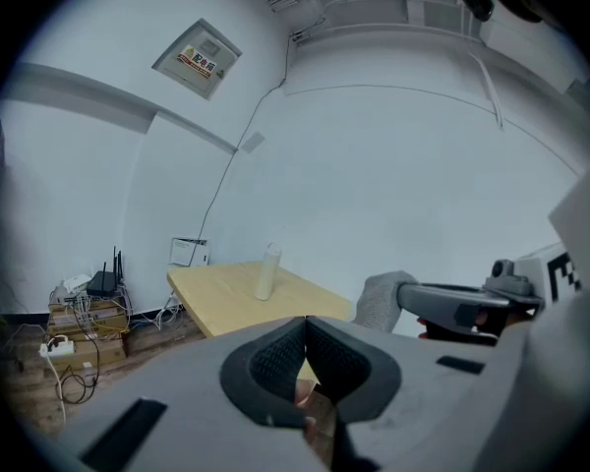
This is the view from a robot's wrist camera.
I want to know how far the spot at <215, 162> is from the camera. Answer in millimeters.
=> 1008 millimeters
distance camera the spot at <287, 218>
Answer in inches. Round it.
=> 36 inches
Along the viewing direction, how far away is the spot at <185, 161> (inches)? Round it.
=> 32 inches
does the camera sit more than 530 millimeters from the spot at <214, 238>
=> yes
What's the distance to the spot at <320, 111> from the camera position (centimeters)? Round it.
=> 86 centimeters
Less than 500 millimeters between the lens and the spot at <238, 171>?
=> no
